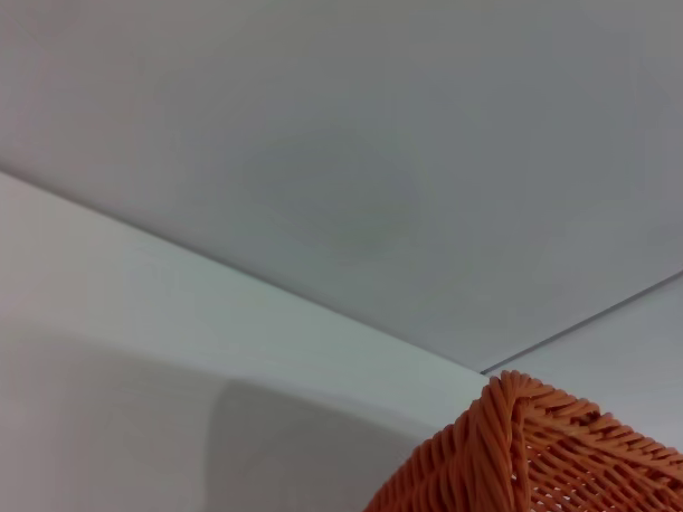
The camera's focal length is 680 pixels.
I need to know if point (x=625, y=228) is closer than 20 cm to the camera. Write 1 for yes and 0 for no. 0
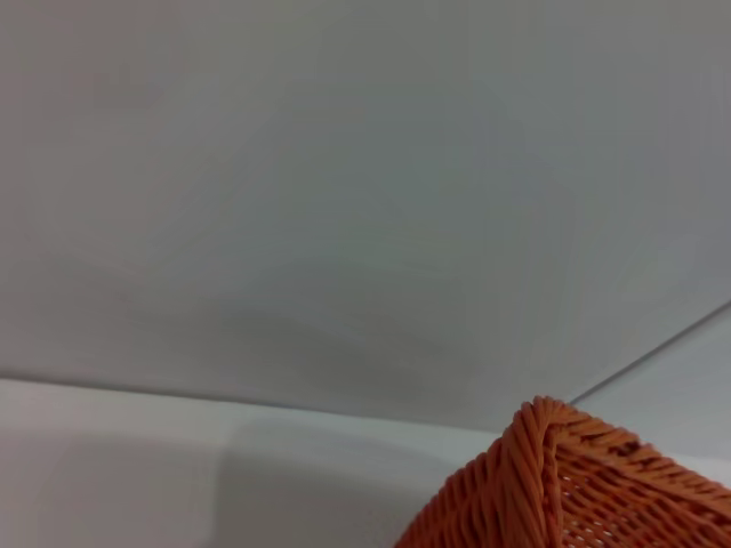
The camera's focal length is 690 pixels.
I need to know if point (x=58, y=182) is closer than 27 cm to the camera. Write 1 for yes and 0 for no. 1
